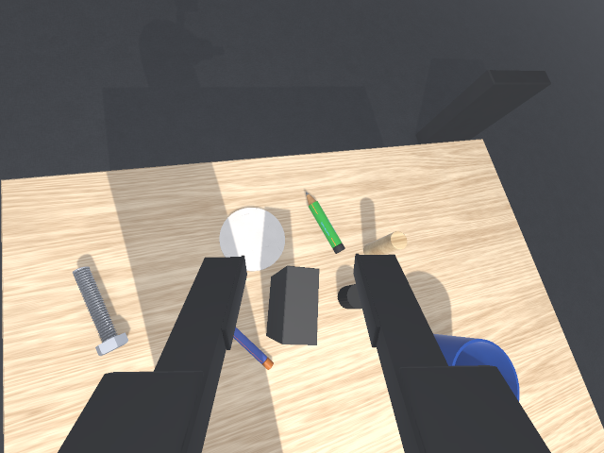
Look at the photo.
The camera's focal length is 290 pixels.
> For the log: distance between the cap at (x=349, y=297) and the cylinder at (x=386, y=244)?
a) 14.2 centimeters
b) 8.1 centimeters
b)
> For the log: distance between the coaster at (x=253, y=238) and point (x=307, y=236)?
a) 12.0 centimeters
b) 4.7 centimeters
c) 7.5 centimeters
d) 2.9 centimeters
c)
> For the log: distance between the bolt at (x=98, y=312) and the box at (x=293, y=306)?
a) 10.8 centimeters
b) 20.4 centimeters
b)
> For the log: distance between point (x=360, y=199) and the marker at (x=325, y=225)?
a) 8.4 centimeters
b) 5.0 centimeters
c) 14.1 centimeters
a)
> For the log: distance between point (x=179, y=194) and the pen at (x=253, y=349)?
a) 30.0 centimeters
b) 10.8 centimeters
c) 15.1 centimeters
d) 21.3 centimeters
d)
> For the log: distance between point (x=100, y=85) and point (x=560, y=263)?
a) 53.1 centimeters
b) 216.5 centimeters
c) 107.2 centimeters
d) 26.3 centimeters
b)
